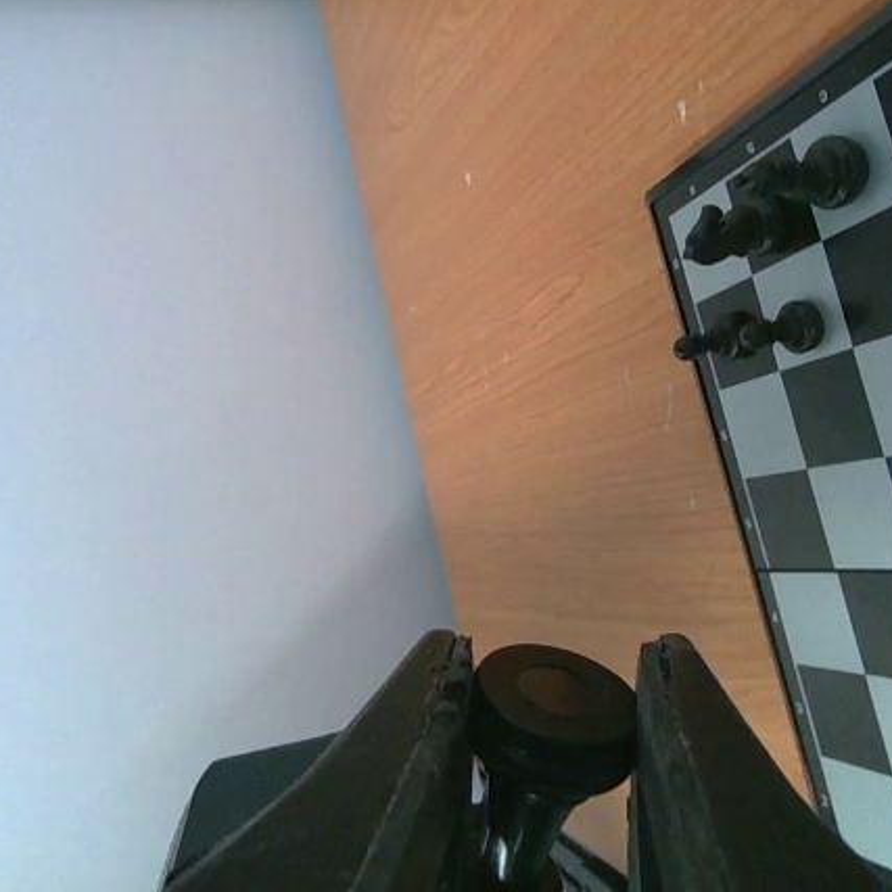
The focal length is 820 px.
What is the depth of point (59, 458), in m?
0.617
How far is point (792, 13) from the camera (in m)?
0.246
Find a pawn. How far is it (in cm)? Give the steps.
Location: (740, 333)
Edge pixels: (680, 339), (823, 324)
Apparent size = sqrt((823 - 680)^2 + (339 - 324)^2) = 144 px
Actual size: about 4.6 cm
Distance from the camera = focal length * actual size / apparent size = 820 * 4.6 / 144 = 26.2 cm
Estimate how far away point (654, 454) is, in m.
0.359
